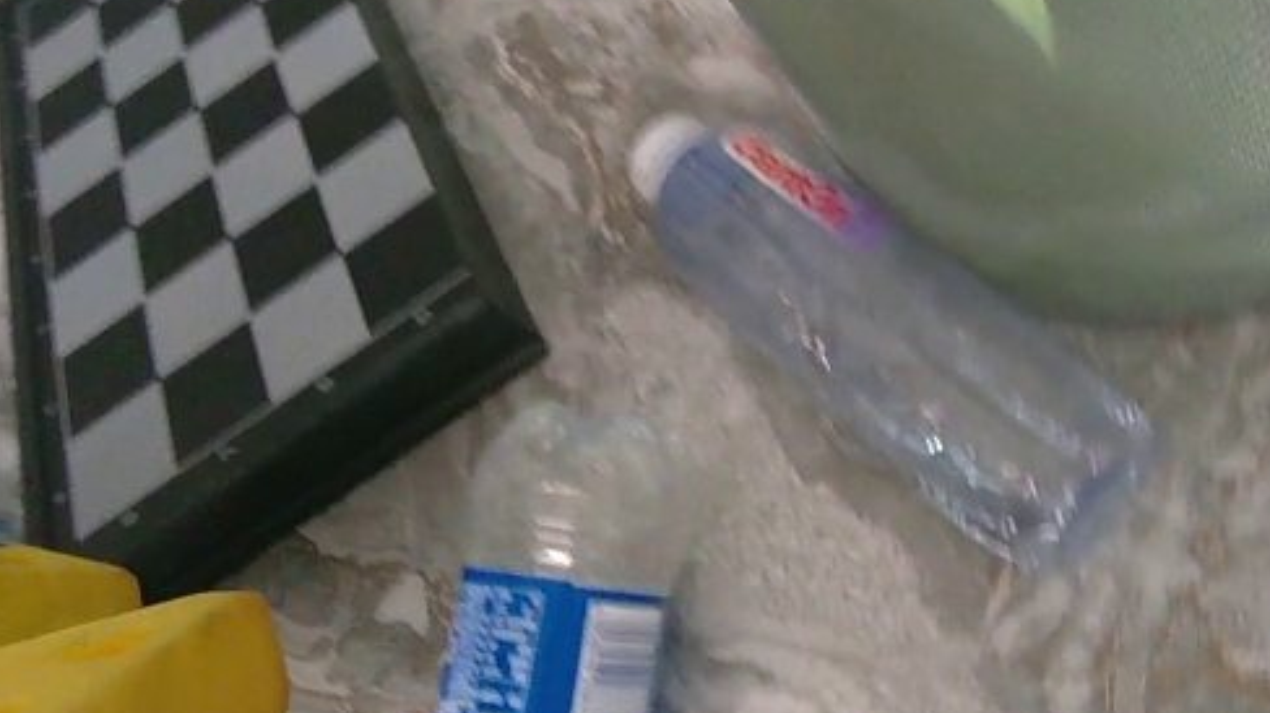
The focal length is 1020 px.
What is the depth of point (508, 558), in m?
0.26
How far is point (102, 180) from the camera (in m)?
0.42
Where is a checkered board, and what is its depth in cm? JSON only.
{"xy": [264, 290], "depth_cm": 36.0}
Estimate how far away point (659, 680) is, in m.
0.29
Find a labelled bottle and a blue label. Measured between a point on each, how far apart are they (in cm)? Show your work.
Labelled bottle: pixel (945, 381), depth ≈ 25.8 cm
Blue label: pixel (553, 662), depth ≈ 24.7 cm
Gap in the image plane ≈ 11.8 cm
Depth gap = 25.8 − 24.7 = 1.1 cm
Straight-line distance = √(gap in the image plane² + depth gap²) = √(11.8² + 1.1²) = 11.9 cm
